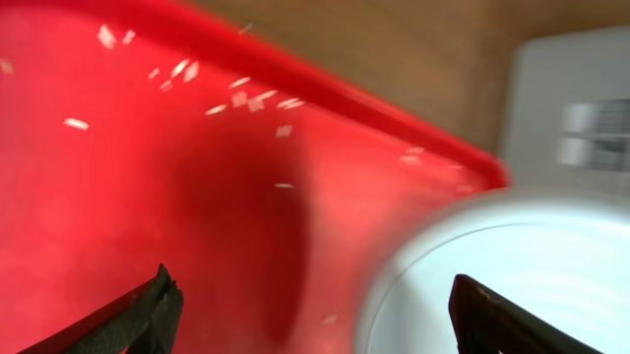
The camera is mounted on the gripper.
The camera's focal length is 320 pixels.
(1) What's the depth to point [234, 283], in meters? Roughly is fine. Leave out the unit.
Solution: 0.16
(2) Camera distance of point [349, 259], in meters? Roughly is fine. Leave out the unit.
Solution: 0.21
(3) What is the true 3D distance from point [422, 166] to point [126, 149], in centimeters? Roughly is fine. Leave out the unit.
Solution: 20
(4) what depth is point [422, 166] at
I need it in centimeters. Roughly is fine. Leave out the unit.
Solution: 25
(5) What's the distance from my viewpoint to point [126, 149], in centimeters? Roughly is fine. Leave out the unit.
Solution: 13
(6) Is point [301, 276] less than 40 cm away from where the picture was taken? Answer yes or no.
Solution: yes
